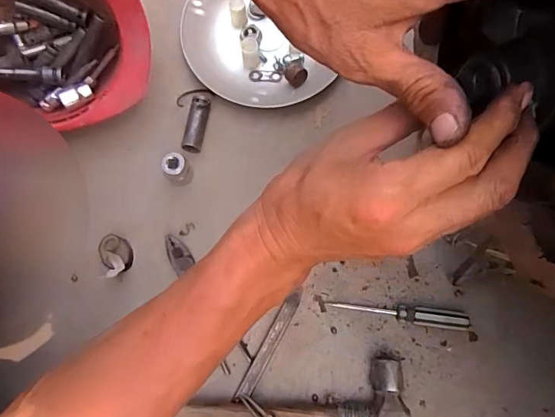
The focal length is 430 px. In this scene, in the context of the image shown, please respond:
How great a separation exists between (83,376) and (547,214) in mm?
357

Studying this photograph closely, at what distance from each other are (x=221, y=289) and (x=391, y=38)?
6.45 inches

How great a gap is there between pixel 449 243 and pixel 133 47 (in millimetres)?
474

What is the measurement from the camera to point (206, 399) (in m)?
0.532

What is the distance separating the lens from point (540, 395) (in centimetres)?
53.5

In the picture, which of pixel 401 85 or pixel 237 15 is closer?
pixel 401 85

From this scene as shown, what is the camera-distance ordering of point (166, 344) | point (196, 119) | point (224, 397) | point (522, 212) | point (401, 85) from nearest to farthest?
point (401, 85)
point (166, 344)
point (522, 212)
point (224, 397)
point (196, 119)

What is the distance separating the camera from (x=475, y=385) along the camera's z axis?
542 mm

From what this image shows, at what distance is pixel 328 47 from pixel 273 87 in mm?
442

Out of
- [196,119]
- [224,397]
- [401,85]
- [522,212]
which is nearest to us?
[401,85]

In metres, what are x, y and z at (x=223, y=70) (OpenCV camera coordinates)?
(-0.079, -0.202, 0.649)

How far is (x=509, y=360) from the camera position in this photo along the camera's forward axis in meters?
0.545

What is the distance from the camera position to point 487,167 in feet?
0.709

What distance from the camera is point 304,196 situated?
0.781 ft

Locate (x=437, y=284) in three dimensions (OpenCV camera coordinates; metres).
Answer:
(0.213, 0.102, 0.572)

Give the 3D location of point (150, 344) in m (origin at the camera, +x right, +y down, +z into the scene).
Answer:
(-0.078, 0.084, 0.264)

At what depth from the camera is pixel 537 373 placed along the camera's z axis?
53.9cm

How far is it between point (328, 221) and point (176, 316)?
4.43 inches

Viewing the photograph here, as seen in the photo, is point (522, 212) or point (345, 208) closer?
point (345, 208)

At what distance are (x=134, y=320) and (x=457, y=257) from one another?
1.454ft

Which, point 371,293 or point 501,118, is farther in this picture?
point 371,293

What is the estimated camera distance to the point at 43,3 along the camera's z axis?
1.983 ft

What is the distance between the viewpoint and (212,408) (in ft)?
1.670
